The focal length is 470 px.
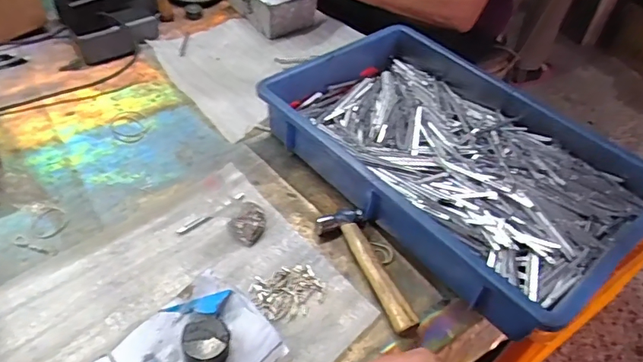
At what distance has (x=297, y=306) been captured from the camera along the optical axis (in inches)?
19.07

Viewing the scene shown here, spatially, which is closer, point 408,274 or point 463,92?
point 408,274

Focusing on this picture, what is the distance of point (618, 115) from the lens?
1.468 metres

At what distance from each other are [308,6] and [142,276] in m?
0.540

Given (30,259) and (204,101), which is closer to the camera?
(30,259)

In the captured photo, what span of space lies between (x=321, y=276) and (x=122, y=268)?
20.5 cm

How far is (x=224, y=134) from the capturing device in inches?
25.25

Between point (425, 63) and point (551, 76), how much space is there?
0.997 m

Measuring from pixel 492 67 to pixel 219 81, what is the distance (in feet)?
2.044

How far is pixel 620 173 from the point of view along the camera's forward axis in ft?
1.878

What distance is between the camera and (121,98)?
67.0 cm

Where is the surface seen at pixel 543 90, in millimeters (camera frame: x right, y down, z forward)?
(689, -280, 1512)

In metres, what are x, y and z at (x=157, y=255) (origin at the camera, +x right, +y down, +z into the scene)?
(-0.173, 0.079, 0.494)

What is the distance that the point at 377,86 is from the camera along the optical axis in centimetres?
70.8

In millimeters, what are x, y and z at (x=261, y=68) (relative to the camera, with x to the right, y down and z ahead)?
(-96, -179, 754)

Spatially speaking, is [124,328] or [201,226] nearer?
[124,328]

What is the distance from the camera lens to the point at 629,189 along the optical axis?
558mm

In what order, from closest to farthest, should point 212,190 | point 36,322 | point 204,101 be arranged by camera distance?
point 36,322 < point 212,190 < point 204,101

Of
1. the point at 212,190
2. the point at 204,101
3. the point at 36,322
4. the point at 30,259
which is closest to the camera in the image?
the point at 36,322

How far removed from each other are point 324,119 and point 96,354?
1.279 ft

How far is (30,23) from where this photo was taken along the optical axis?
0.739 m

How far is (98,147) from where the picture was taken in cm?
59.9

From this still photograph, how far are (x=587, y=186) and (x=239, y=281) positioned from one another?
1.322ft
